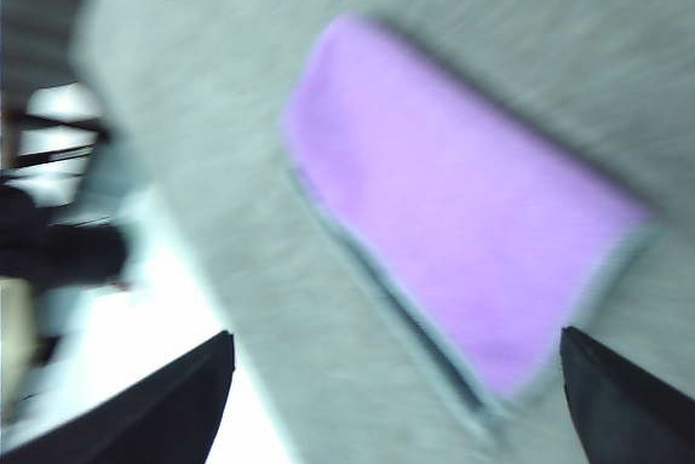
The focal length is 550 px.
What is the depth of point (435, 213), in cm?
28.7
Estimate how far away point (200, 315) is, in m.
0.45
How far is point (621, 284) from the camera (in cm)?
23.2
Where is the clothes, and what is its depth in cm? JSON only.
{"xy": [461, 206], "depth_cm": 27.5}
